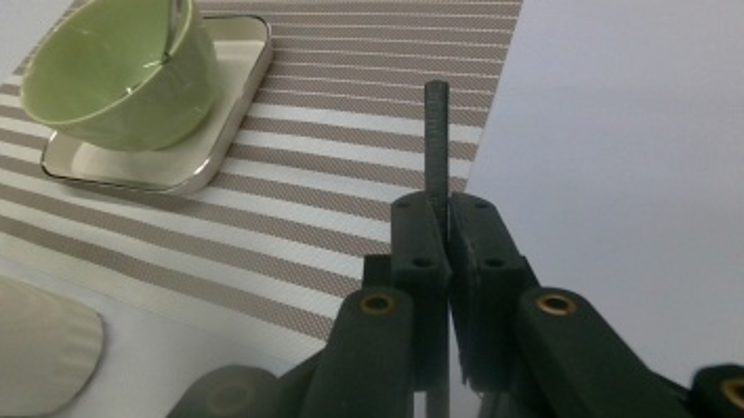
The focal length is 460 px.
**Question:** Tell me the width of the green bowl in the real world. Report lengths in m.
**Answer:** My estimate is 0.111 m.

